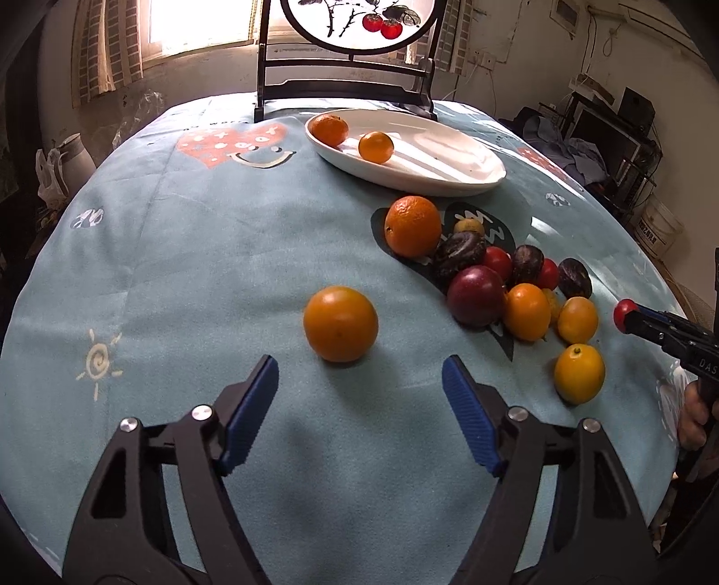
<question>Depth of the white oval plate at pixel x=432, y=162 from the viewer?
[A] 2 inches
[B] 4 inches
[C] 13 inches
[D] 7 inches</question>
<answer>C</answer>
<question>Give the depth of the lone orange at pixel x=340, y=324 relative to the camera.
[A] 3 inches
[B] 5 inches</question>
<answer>B</answer>
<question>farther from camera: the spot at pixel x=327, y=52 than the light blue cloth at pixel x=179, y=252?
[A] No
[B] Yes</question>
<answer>B</answer>
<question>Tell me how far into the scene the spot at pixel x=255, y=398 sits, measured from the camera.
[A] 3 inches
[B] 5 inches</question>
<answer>A</answer>
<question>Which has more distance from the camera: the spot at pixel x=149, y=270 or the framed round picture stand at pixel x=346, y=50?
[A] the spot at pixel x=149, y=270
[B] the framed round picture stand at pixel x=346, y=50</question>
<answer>B</answer>
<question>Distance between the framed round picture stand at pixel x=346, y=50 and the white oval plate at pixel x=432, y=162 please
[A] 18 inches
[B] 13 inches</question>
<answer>B</answer>
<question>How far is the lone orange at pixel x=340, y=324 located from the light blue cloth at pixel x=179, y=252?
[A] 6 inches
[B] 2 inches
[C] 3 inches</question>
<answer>A</answer>
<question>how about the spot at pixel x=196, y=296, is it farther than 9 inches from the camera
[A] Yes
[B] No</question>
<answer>B</answer>
